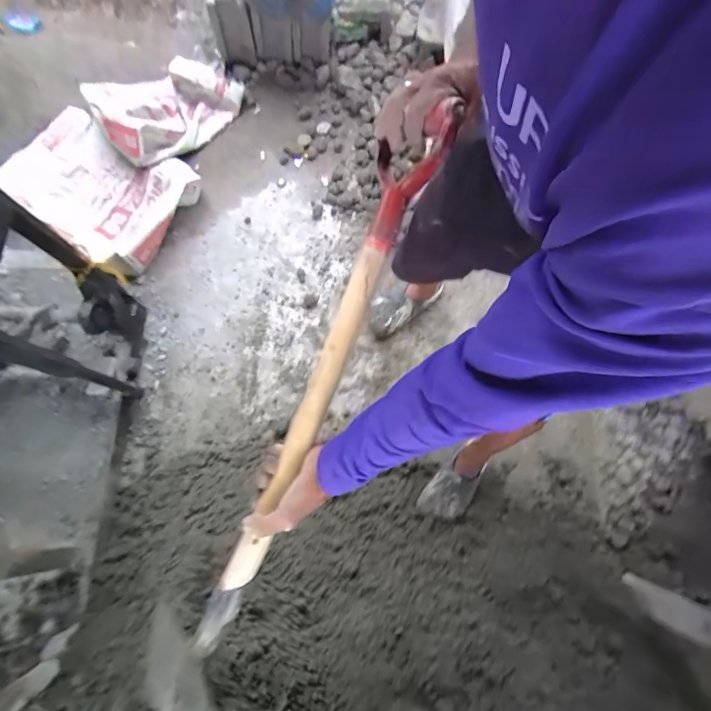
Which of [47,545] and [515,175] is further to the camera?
[47,545]

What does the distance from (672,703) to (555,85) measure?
48.39 inches

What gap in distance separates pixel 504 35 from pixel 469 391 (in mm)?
229

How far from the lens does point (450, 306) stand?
1.292 metres

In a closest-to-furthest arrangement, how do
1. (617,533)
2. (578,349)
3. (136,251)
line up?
(578,349) → (617,533) → (136,251)

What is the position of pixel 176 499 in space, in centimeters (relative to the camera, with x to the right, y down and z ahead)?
(-48.7, 39.1, 110.6)

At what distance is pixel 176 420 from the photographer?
1.212 metres

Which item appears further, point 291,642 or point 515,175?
point 291,642

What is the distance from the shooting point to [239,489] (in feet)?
3.578

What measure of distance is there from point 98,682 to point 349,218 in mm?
1384

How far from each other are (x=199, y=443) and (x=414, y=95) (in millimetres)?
1050

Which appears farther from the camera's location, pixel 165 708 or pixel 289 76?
pixel 289 76

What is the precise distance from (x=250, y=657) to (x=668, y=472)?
1185 millimetres

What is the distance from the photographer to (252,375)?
123.3cm

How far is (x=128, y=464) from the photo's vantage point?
1175mm

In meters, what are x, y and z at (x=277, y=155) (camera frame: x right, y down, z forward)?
(-0.276, -0.710, 1.442)

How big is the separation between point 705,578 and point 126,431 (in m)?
1.621

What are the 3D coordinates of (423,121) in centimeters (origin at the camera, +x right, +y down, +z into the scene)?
(7.9, -27.2, 47.2)

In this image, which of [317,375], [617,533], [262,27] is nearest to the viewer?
[317,375]

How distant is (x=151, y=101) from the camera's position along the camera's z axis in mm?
1404

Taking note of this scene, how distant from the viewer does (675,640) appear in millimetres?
914

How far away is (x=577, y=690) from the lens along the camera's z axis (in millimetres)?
919

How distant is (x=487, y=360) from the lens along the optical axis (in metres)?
0.286
